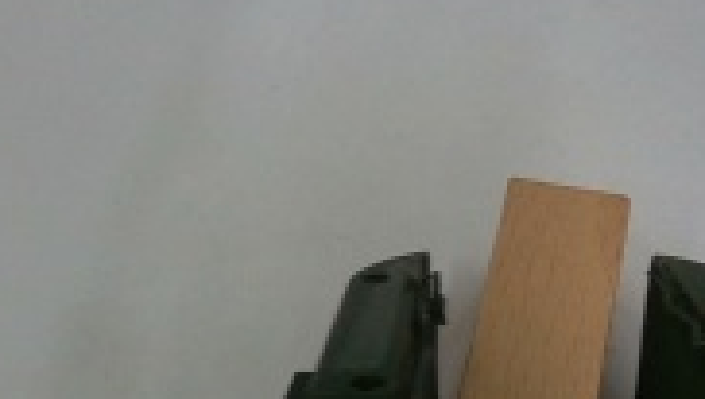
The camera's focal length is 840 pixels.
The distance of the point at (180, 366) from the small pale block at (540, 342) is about 6 cm.
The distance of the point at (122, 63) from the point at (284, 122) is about 3 cm.
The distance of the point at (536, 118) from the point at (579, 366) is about 6 cm.
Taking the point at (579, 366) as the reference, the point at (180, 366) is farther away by 4 cm.
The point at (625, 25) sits 14 cm from the camera.
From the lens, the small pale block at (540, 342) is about 9 cm away.
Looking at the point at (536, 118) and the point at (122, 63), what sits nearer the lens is the point at (536, 118).
